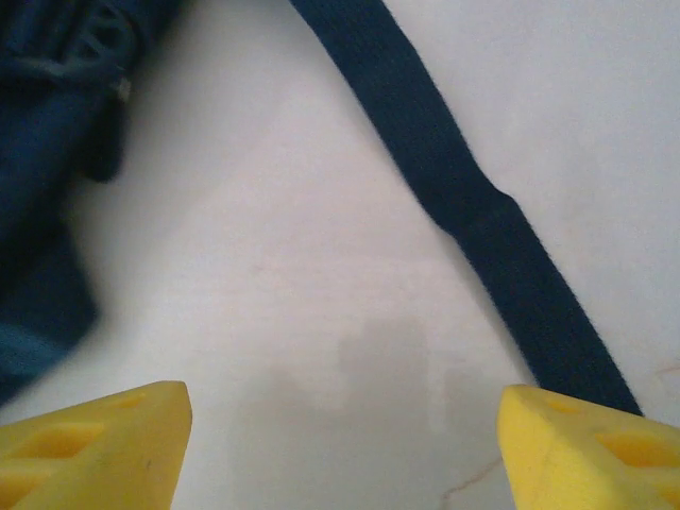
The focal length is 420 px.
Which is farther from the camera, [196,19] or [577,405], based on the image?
[196,19]

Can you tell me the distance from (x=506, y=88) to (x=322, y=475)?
145 millimetres

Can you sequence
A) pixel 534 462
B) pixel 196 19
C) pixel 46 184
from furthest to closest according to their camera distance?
pixel 196 19 > pixel 46 184 > pixel 534 462

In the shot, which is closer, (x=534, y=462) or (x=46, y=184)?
(x=534, y=462)

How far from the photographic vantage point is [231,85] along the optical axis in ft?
0.532

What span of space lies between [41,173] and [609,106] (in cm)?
18.5

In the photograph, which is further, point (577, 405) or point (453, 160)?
point (453, 160)

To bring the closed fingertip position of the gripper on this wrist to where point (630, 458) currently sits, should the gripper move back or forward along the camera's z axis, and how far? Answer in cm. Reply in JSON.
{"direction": "back", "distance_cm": 2.3}

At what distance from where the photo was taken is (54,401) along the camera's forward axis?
13.9 centimetres

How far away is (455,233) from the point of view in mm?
137

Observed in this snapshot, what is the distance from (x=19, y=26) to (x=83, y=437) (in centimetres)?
11.5

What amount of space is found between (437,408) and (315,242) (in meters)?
0.066

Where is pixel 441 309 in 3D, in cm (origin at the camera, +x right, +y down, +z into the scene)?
(3.3, 1.7, 13.4)

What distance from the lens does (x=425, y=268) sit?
0.137m

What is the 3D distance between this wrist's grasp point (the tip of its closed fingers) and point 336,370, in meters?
0.039

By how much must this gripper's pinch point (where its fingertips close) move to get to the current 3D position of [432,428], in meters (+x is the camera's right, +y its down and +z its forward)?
(0.027, 0.019, 0.032)

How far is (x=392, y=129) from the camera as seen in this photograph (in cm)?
14.4

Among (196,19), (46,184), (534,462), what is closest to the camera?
(534,462)

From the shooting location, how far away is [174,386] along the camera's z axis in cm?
8.7

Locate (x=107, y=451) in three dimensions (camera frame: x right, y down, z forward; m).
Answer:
(-0.036, 0.030, 0.064)

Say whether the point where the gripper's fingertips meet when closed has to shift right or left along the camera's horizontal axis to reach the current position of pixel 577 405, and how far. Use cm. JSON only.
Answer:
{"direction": "right", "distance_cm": 4.4}

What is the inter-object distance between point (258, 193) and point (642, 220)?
129 mm

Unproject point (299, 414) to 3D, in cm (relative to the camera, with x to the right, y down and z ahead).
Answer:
(-1.2, 5.0, 13.0)

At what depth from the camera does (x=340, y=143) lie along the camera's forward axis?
0.151 metres

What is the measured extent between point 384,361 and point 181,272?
0.076 m

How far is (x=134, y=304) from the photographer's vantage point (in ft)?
0.474

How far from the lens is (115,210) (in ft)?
0.506
